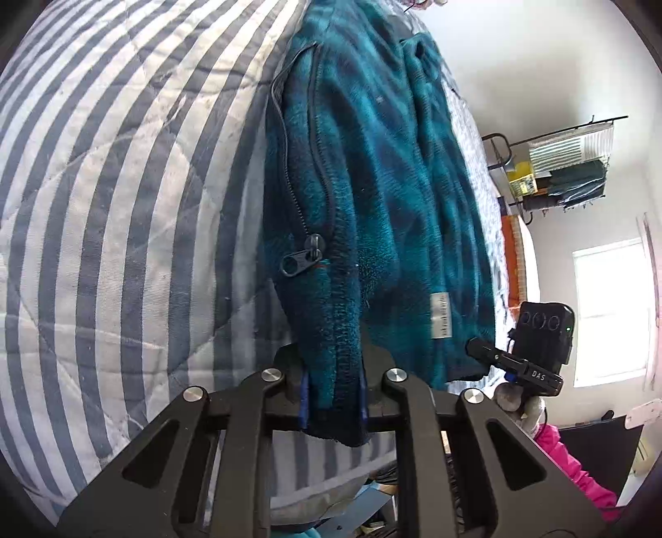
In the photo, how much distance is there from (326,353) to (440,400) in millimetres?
43

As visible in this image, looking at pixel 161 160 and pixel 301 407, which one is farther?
pixel 161 160

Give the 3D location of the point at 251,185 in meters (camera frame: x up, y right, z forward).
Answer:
(0.042, -0.043, 0.131)

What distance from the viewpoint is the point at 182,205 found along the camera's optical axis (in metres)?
0.11

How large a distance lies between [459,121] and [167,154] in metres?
0.66

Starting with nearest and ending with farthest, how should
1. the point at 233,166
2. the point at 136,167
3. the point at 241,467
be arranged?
the point at 241,467
the point at 136,167
the point at 233,166

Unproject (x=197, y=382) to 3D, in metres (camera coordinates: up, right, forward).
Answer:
(-0.058, -0.064, 0.101)

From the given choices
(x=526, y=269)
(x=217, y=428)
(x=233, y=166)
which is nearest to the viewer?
(x=217, y=428)

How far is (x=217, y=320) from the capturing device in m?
0.11

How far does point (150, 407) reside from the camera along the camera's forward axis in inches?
3.30

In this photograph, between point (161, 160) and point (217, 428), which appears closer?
point (217, 428)

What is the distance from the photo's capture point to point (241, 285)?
0.401 feet

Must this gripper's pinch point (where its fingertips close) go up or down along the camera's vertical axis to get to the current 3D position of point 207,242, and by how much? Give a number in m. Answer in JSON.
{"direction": "up", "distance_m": 0.045}

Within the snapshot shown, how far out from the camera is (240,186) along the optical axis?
0.414 ft

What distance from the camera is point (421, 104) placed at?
236 mm

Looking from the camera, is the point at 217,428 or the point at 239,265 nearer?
the point at 217,428

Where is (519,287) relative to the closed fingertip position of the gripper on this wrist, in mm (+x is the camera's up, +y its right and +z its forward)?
(-139, 1337, 1313)

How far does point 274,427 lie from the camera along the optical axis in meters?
0.07

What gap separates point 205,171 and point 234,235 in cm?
3.8

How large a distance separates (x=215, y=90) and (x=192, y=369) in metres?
0.16

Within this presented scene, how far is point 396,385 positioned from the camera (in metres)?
0.07

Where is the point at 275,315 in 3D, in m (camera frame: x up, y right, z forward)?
(-0.028, -0.029, 0.131)

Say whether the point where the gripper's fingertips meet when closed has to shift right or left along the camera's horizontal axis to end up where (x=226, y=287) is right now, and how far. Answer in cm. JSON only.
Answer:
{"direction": "left", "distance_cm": 5.0}

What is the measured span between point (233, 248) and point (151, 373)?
0.07m

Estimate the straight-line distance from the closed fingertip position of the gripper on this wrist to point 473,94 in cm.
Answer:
229.3

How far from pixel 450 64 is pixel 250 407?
215.2 centimetres

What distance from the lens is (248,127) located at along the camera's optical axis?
0.13 meters
